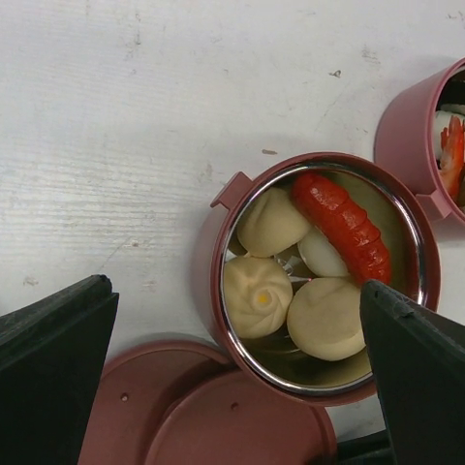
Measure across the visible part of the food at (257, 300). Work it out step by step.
Physical size ≈ 5.4 cm
Edge pixels: (257, 258), (257, 337)
Size in pixels = 337 − 258 = 79 px
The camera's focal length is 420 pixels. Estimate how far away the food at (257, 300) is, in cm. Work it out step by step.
Depth = focal length × physical size / size in pixels = 420 × 5.4 / 79 = 28.7 cm
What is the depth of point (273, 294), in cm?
28.3
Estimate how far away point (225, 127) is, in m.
0.319
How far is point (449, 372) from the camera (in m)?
0.081
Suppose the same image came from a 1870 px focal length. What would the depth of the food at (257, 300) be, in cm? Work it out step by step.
Depth = focal length × physical size / size in pixels = 1870 × 5.4 / 79 = 127.8 cm
